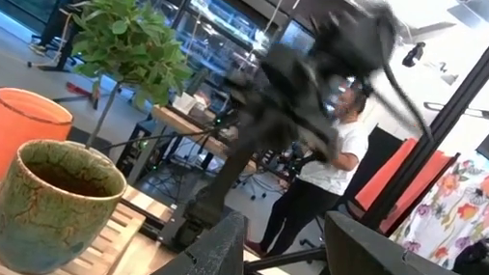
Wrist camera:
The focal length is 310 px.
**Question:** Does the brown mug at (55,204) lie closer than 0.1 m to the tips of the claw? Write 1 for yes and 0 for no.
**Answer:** 0

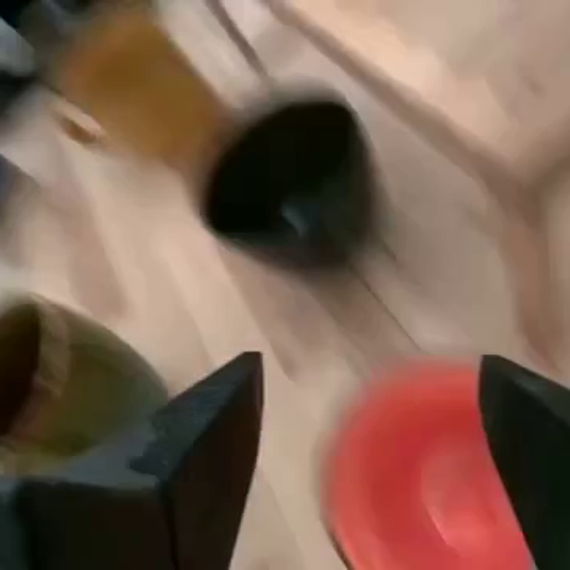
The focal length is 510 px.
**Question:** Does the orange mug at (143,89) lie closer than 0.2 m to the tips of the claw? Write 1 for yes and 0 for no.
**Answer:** 0

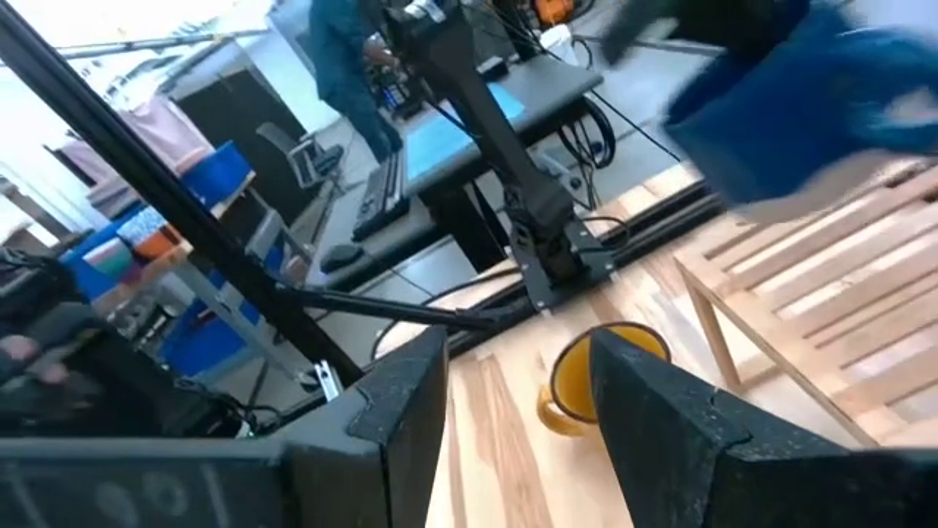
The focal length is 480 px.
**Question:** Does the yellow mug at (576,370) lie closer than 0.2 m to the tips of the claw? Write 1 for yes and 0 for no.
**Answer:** 0

